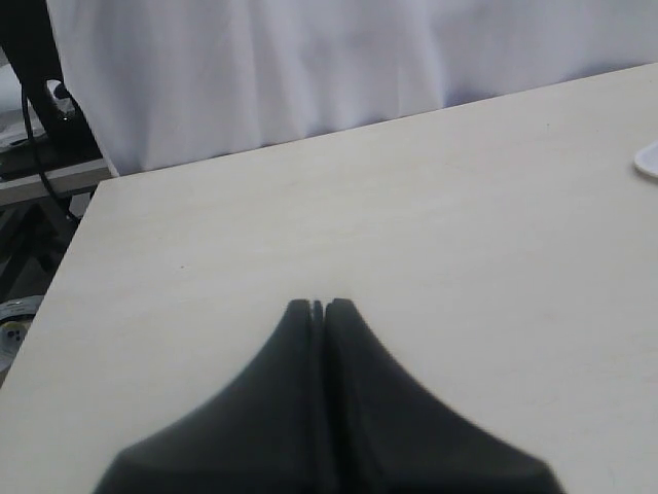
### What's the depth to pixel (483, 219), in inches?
17.6

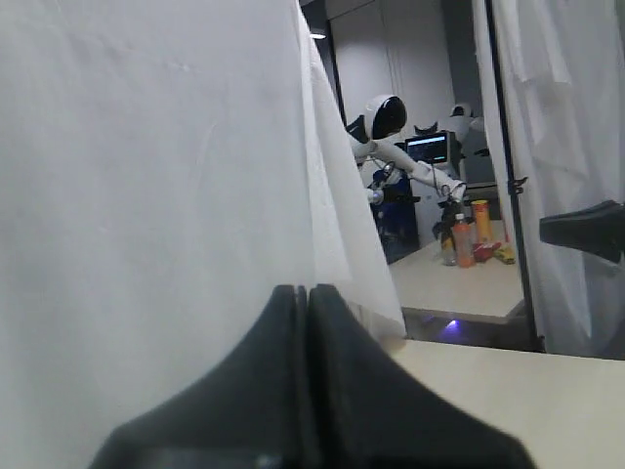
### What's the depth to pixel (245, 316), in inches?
37.5

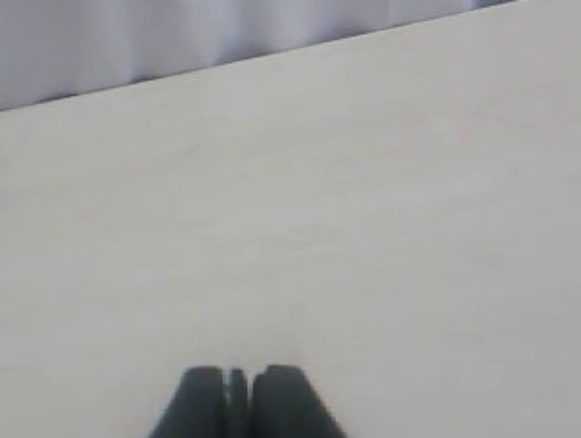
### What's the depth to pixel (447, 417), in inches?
14.1

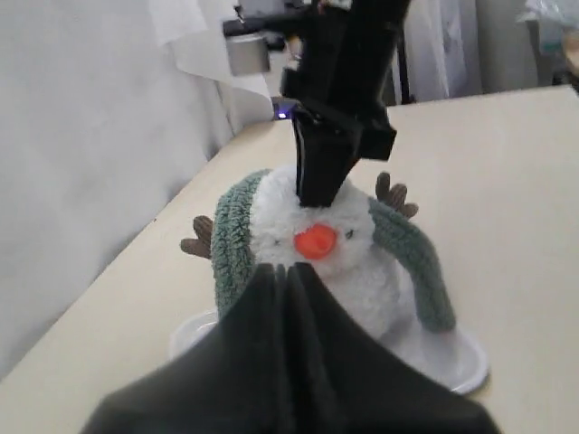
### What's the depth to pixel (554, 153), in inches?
25.4

